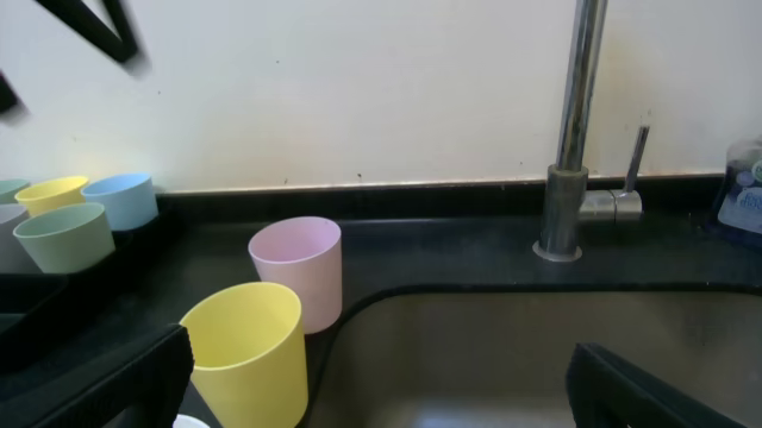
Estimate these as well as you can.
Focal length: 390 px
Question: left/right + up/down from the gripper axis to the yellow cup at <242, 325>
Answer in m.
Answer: 0.10 left; 0.12 down

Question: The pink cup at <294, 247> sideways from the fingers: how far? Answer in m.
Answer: 0.08 left

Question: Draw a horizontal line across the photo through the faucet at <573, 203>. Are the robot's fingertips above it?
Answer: No.

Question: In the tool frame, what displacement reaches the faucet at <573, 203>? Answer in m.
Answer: 0.18 right; 0.09 down; 0.27 forward

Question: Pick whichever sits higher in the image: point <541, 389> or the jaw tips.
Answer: The jaw tips.

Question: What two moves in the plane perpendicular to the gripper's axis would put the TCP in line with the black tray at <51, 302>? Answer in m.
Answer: 0.30 left; 0.16 down

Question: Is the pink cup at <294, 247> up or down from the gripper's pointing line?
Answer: down

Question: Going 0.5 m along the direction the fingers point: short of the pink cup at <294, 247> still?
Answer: No.

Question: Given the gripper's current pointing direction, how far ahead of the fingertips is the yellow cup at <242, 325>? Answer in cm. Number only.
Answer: 13

